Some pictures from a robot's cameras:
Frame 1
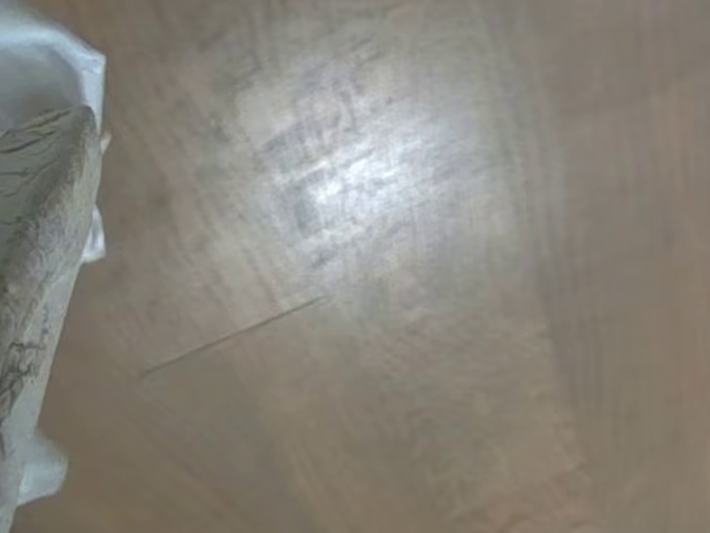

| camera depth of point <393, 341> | 23.6 inches |
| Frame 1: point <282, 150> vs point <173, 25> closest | Point <173, 25> |
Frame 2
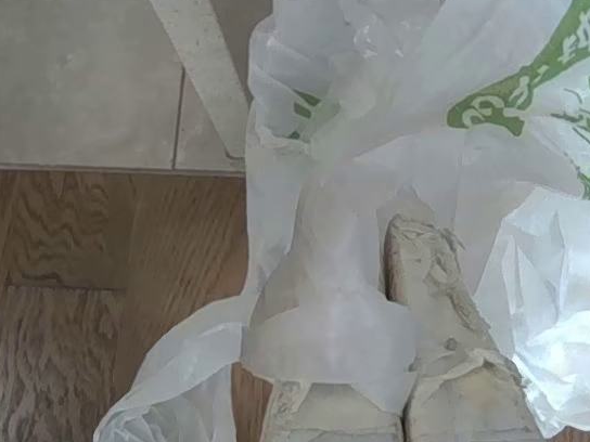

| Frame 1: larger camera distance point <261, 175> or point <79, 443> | Point <79, 443> |
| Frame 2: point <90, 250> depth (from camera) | 29.9 inches |
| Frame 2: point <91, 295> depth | 29.4 inches |
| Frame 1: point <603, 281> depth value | 23.8 inches |
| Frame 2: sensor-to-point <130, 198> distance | 30.3 inches |
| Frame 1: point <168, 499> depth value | 25.3 inches |
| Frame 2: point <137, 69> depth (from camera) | 31.9 inches |
